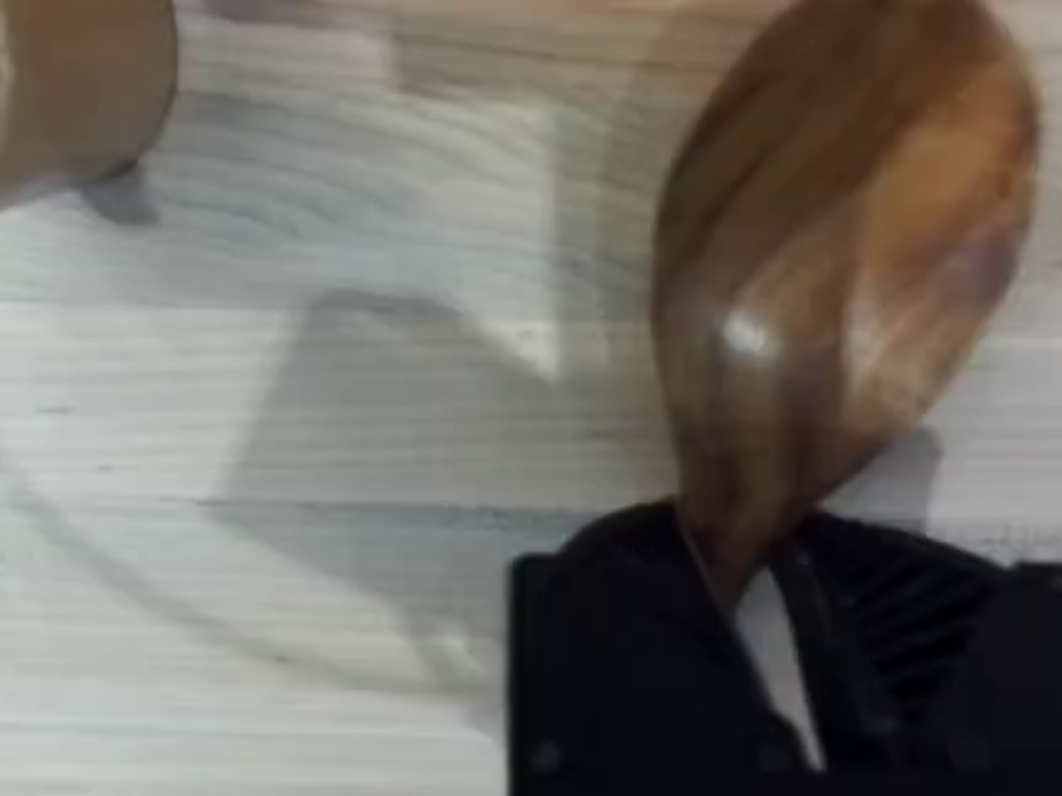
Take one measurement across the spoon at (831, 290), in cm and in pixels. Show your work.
True size ≈ 6.4 cm
Edge pixels: (663, 189), (959, 367)
Apparent size = sqrt((959 - 663)^2 + (367 - 189)^2) = 345 px
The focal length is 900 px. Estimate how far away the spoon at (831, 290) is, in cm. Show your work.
Distance = focal length * true size / apparent size = 900 * 6.4 / 345 = 16.7 cm
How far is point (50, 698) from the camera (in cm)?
23.6
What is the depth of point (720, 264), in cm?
16.4
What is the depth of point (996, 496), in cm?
20.5
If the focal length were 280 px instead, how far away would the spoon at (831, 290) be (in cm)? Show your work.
Distance = focal length * true size / apparent size = 280 * 6.4 / 345 = 5.2 cm
